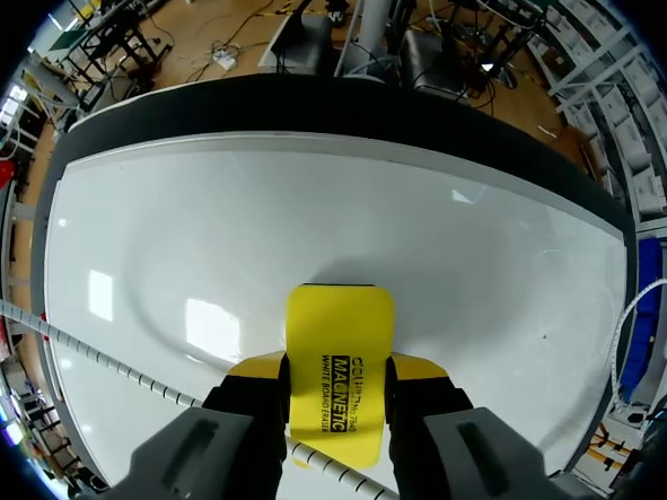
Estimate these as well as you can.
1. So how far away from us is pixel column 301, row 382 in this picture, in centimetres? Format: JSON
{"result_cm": 8.9}
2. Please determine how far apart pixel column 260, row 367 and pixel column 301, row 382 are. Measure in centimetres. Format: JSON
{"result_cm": 2.1}
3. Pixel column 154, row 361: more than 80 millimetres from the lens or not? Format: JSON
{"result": true}
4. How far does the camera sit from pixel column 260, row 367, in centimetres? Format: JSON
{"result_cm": 8.0}
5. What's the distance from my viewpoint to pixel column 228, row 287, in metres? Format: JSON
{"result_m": 0.139}
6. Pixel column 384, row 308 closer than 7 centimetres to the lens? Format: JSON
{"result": false}
